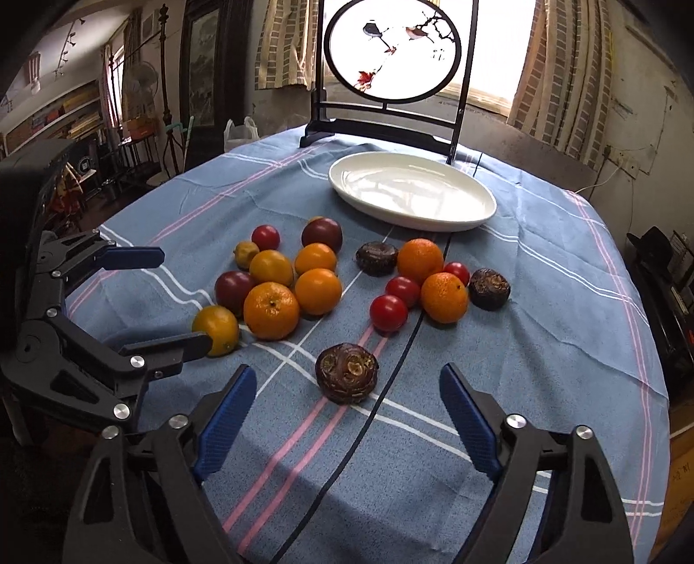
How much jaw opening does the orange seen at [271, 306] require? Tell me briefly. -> Looks like 4.2 cm.
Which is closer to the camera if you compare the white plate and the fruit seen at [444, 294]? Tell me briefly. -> The closer one is the fruit.
